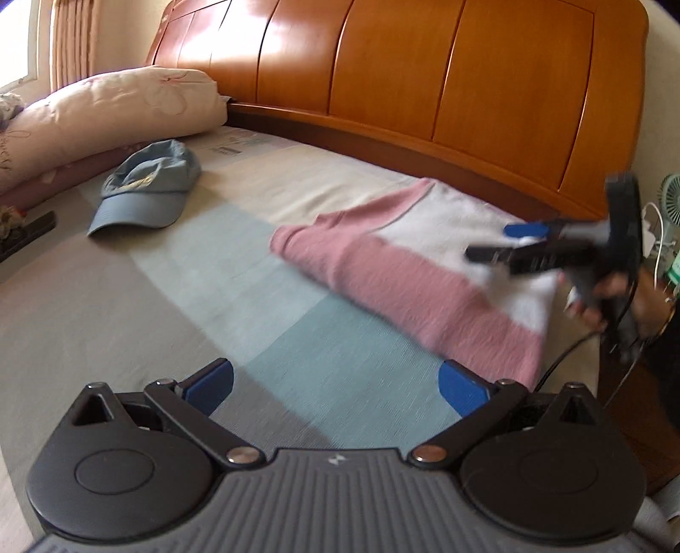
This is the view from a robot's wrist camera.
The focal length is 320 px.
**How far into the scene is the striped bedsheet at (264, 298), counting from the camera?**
approx. 298 mm

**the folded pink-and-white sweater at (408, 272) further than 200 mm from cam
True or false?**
true

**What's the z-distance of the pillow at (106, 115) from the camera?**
approx. 462 mm

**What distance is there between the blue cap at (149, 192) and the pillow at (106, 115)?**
approx. 320 mm

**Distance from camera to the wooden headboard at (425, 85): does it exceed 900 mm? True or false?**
false

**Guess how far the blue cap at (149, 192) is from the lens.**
approx. 389 mm

